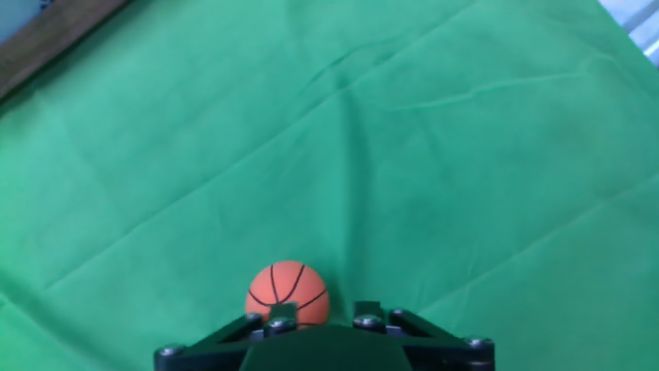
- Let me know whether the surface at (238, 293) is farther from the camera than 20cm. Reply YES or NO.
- YES
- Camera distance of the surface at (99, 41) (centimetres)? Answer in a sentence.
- From the lens, the surface at (99, 41) is about 38.0cm away.
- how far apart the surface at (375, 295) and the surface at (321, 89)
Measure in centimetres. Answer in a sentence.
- The segment joining the surface at (375, 295) and the surface at (321, 89) has a length of 16.5cm.
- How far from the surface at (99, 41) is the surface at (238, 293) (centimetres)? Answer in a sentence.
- The straight-line distance between the surface at (238, 293) and the surface at (99, 41) is 23.3cm.
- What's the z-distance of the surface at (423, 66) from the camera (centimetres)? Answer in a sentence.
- The depth of the surface at (423, 66) is 35.7cm.
